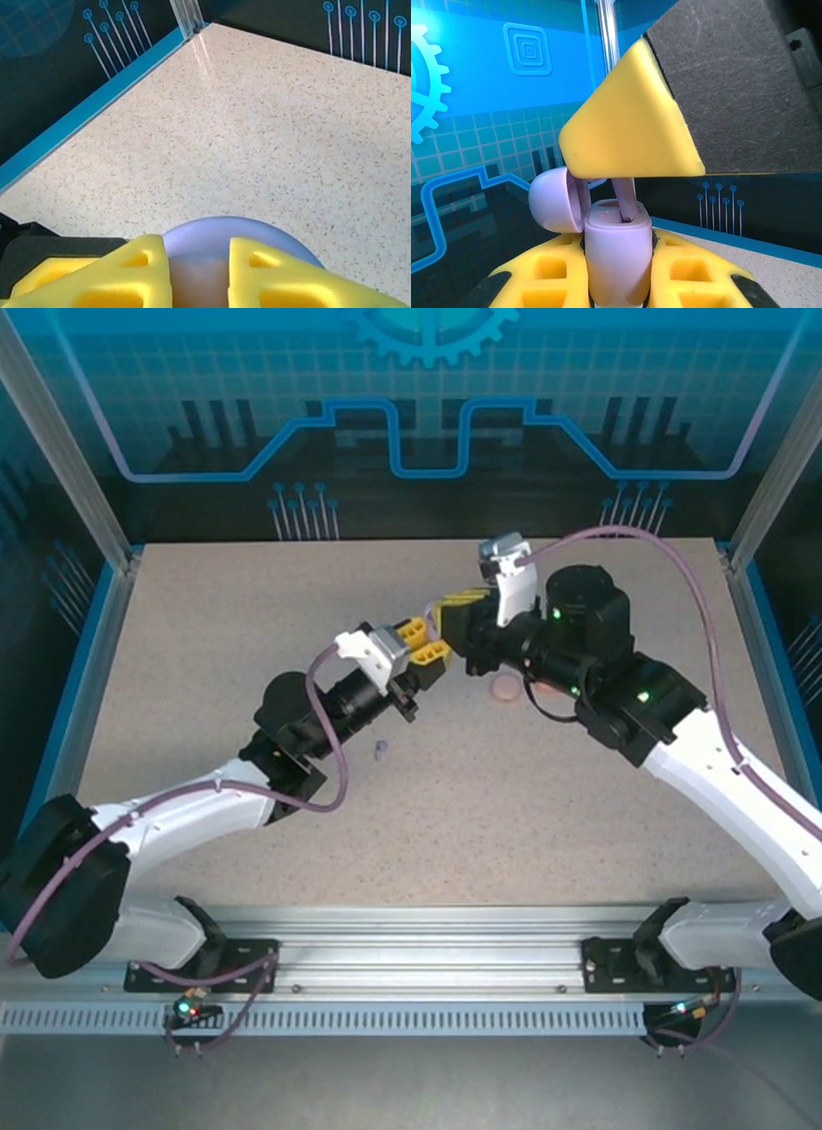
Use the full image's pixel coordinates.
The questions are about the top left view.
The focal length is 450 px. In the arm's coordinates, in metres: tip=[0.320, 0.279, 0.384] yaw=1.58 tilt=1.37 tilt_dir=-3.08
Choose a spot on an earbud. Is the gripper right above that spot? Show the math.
Earbud: pixel (200, 298)
Going straight down, the gripper lands at: (201, 262)
Error right in the picture ≈ 0.000 m
Error up in the picture ≈ -0.007 m
Picture right, in the arm's axes = (cos(yaw), sin(yaw)) = (cos(1.58), sin(1.58)) = (-0.009, 1.000)
Picture up, in the arm's axes = (-sin(yaw), cos(yaw)) = (-1.000, -0.009)
Move = error right × picture right + error up × picture up = 0.000 × (-0.009, 1.000) + (-0.007) × (-1.000, -0.009) = (0.007, 0.000) m
Goal = tip + move = (0.320, 0.279) + (0.007, 0.000) = (0.327, 0.279) m
Length of the move = √(0.007² + 0.000²) = 0.007 m
Lined up (within 0.02 m)? 0.007 < 0.02, so yes
